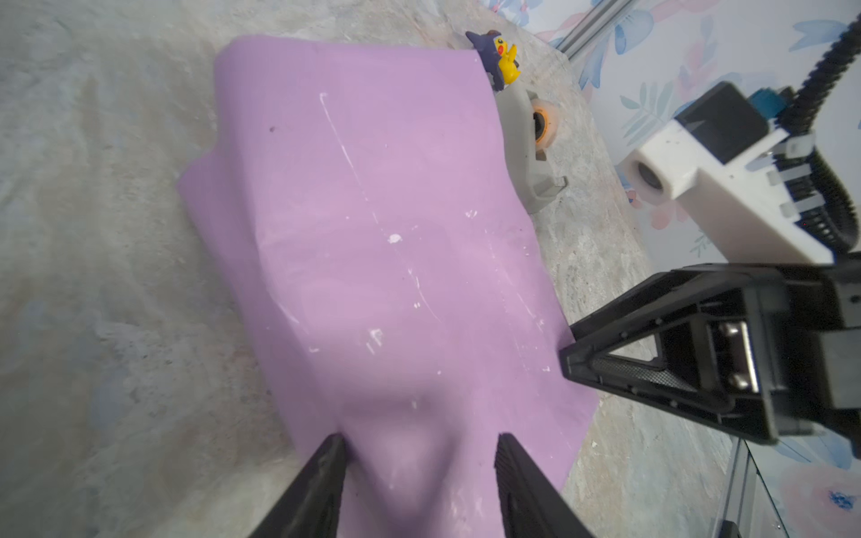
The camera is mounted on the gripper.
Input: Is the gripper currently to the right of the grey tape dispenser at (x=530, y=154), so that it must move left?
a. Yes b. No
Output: b. No
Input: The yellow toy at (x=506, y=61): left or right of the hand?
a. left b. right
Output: b. right
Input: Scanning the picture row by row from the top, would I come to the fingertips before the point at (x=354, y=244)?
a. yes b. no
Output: b. no
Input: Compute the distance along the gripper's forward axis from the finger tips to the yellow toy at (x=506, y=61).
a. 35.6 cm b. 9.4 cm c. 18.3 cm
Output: a. 35.6 cm
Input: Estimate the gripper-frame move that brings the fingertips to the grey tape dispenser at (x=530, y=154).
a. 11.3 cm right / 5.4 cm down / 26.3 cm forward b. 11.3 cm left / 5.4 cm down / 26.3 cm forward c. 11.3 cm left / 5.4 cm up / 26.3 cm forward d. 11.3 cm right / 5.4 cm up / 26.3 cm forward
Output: d. 11.3 cm right / 5.4 cm up / 26.3 cm forward
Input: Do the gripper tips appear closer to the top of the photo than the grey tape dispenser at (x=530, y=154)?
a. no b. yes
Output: a. no
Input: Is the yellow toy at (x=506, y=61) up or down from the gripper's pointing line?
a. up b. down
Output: a. up
